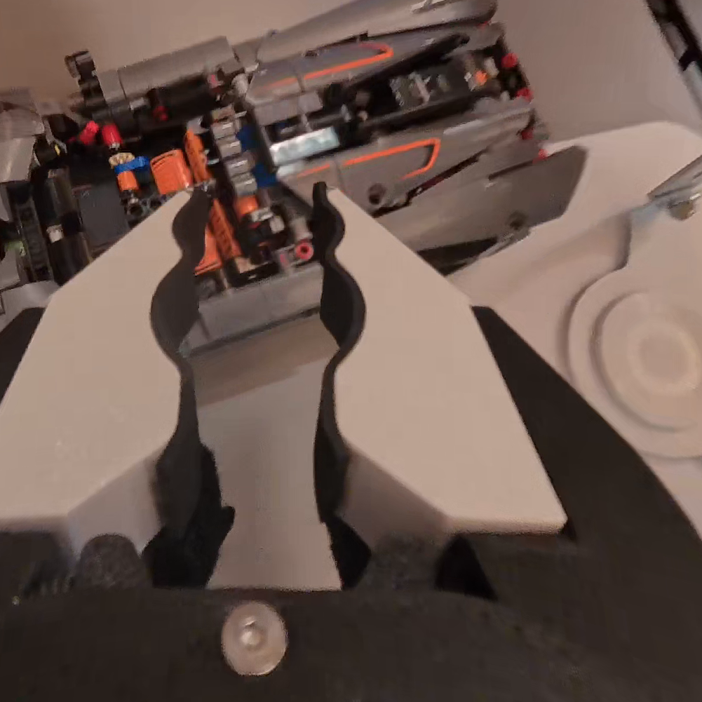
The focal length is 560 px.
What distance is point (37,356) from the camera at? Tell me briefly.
7.8 cm from the camera.
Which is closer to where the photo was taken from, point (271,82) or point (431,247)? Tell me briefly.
That would be point (271,82).
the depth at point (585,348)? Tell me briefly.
Close to 28.2 cm.
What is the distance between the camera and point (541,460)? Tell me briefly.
About 7.8 cm from the camera.
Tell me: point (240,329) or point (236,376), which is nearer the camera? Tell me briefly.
Point (240,329) sits closer.
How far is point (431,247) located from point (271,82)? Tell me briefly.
It comes to 9.1 cm.
